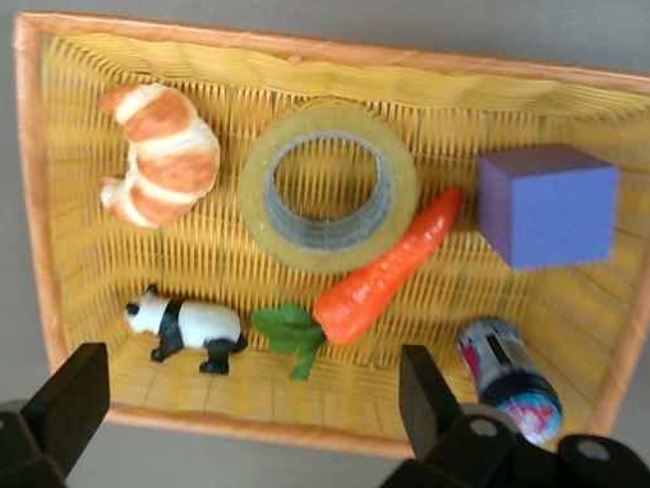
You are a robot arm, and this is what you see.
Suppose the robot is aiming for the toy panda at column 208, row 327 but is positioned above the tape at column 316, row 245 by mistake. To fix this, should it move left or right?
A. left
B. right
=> A.
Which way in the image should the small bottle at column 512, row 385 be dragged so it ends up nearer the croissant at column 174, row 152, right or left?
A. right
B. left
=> B.
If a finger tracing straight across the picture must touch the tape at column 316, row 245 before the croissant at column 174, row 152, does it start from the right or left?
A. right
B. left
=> A.
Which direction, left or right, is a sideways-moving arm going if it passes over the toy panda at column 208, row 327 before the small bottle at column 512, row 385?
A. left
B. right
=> B.
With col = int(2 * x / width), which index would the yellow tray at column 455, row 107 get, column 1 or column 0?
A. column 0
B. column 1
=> B.
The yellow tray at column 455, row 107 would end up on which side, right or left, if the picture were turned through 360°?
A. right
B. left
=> A.
